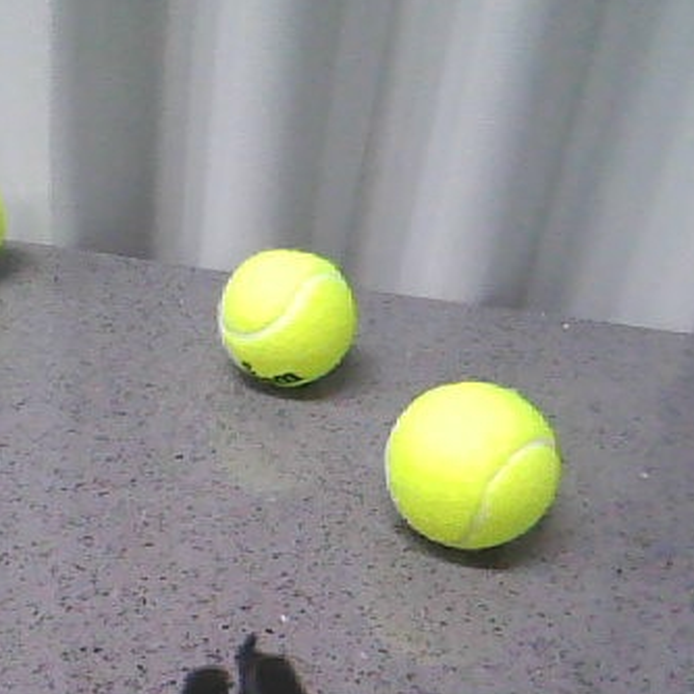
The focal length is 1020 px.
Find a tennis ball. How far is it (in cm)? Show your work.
Pixel: (470, 451)
Edge pixels: (385, 465), (559, 465)
Size in pixels = 559 - 385 = 174 px
Actual size ≈ 6.6 cm
Depth = focal length * actual size / size in pixels = 1020 * 6.6 / 174 = 38.7 cm
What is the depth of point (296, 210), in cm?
62.2
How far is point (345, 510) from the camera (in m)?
0.433
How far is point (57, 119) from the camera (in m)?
0.586
